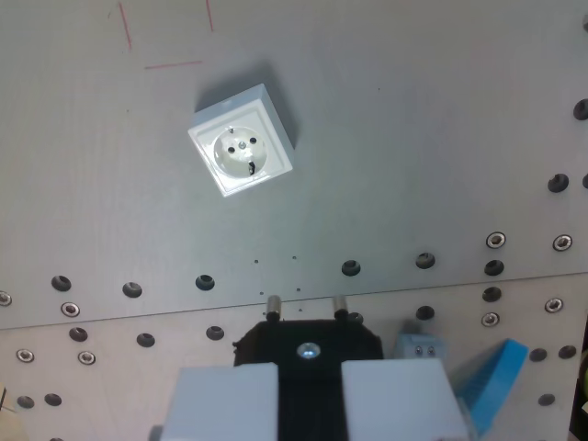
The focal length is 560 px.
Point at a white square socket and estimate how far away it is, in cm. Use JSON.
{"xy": [237, 133], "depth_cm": 42.6}
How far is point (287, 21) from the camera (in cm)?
42.6
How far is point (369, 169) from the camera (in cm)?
48.2
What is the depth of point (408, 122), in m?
0.464
